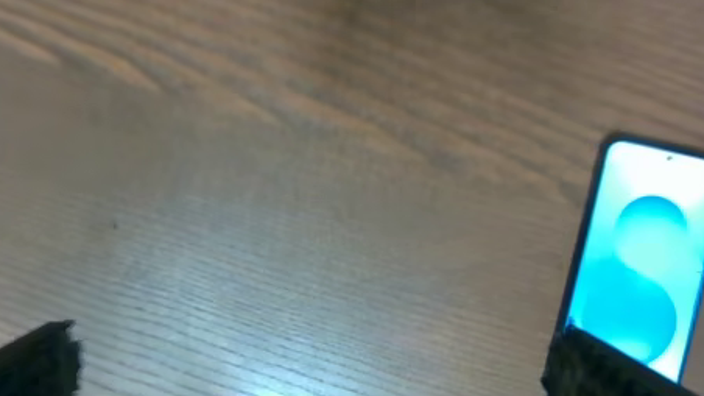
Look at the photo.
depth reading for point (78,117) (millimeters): 281
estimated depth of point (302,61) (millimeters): 289
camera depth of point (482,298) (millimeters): 308
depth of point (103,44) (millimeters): 279
